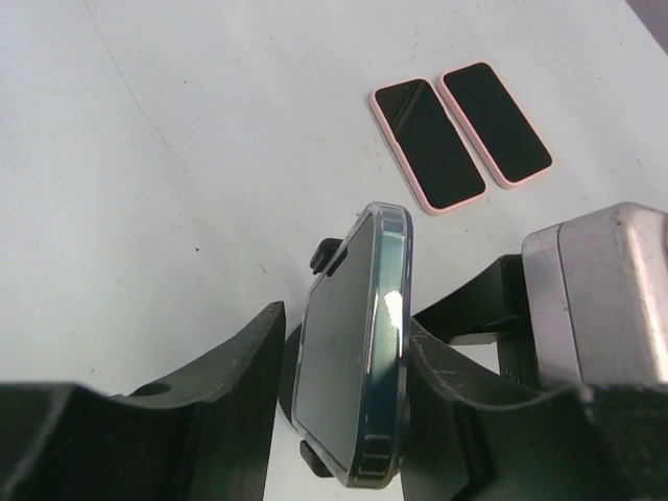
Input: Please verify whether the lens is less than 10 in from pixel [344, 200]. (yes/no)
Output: no
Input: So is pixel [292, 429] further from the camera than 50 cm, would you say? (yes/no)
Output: no
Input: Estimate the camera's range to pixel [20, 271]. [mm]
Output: 317 mm
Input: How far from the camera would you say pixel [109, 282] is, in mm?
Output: 328 mm
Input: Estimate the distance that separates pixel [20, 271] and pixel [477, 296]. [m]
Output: 0.347 m
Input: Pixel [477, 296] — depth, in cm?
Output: 13.9 cm
